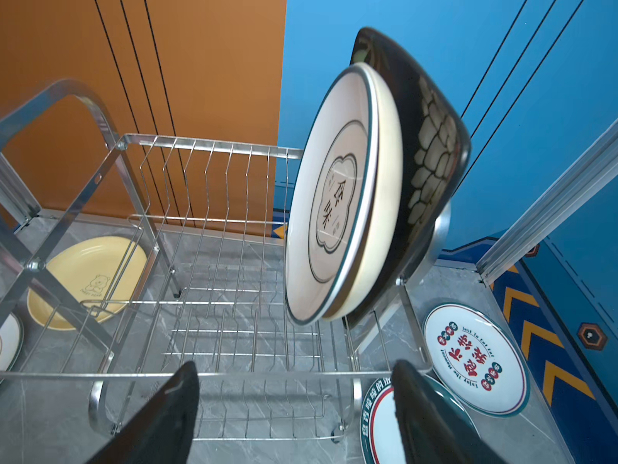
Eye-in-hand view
Query: From this vantage point, how far off is the spot at (364, 272)? A rough figure will do.
Result: 155 millimetres
Query: Report the depth value at the spot at (496, 297). A rough figure will do.
Result: 714 millimetres
Query: How far into the scene is the spot at (63, 264), counting from the camera? A rough figure will do.
Result: 513 millimetres
Query: Which is farther away in this picture, the spot at (550, 427) or the spot at (547, 21)?
Result: The spot at (550, 427)
